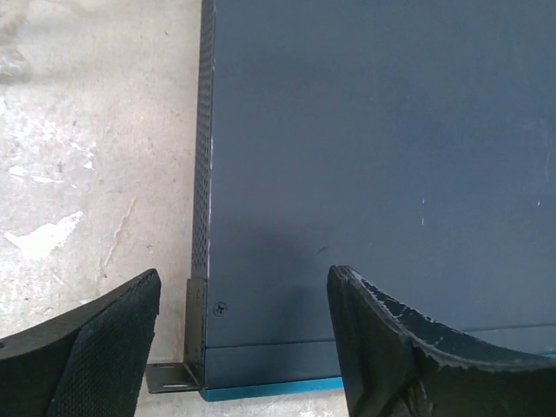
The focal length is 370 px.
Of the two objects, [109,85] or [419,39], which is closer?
[109,85]

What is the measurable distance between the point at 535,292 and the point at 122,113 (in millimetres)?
250

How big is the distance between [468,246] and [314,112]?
0.111m

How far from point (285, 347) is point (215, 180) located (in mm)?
75

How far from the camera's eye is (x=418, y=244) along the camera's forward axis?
19.1 centimetres

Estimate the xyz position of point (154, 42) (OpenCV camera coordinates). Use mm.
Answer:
(-68, -90, 201)

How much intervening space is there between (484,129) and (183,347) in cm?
20.8

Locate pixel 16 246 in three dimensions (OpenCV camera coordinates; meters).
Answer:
(-0.116, 0.017, 0.161)

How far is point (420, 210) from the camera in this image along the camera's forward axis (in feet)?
0.638

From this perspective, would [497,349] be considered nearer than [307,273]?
Yes

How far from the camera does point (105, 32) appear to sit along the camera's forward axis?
0.192m

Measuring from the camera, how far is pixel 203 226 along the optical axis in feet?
0.520

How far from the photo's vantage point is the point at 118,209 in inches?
7.07

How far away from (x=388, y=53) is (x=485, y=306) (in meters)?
0.146

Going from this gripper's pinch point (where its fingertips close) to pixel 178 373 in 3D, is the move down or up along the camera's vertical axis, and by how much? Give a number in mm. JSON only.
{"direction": "down", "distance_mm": 50}

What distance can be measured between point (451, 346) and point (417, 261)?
122 millimetres

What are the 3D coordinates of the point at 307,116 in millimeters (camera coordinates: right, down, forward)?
(14, -44, 179)

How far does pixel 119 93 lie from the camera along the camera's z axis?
18.9 centimetres

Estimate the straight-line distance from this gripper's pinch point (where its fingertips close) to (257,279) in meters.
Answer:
0.009

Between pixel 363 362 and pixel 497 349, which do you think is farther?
pixel 363 362

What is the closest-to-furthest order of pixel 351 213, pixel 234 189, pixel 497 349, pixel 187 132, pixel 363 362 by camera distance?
pixel 497 349 < pixel 363 362 < pixel 234 189 < pixel 351 213 < pixel 187 132

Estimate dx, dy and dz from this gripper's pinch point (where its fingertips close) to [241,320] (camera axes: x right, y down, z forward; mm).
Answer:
(-3, 19, 2)

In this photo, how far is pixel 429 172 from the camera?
0.202 meters

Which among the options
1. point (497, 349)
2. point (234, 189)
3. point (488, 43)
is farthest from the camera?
point (488, 43)

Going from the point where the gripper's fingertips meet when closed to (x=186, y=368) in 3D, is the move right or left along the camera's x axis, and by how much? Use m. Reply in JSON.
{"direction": "left", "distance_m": 0.031}

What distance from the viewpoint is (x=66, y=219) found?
17.0 centimetres

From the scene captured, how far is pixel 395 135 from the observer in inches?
7.76
